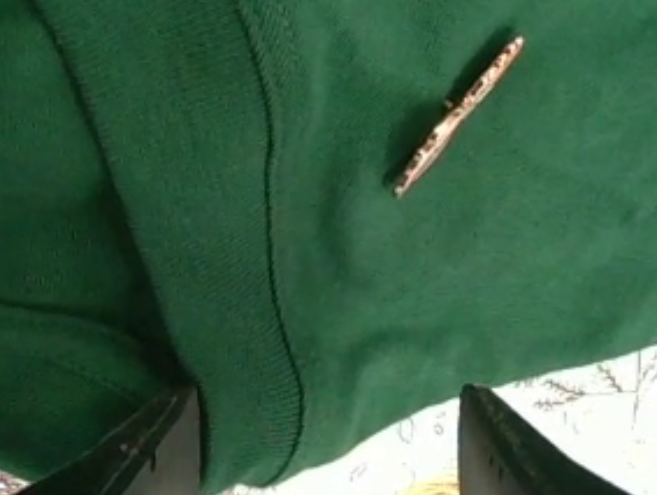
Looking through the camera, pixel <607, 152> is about 179 mm away.
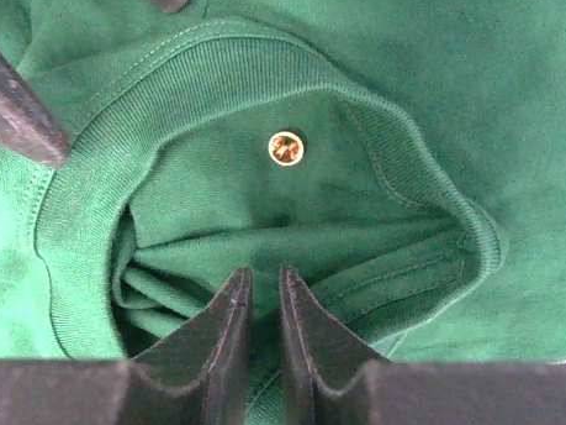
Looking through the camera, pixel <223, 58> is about 132 mm away.
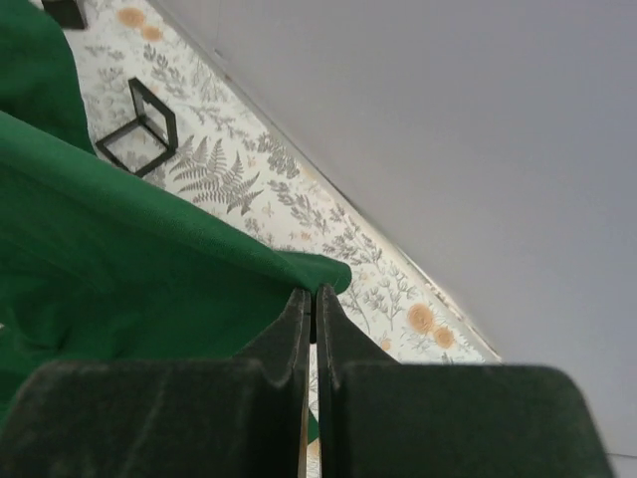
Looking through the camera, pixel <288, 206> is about 539 mm away.
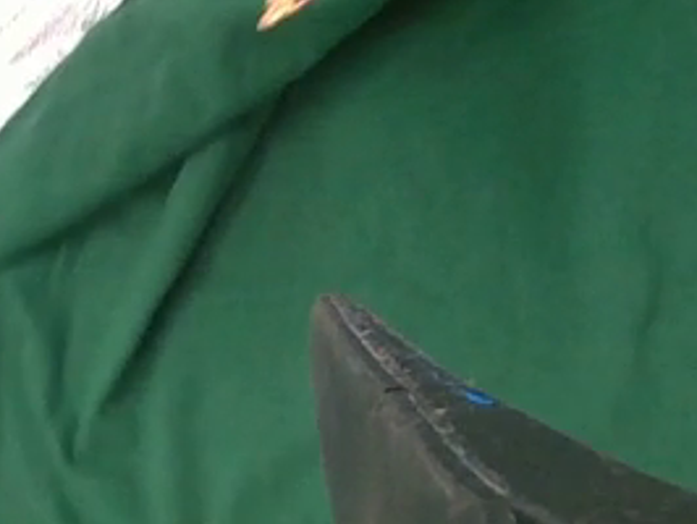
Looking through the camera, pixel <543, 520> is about 74 mm away.
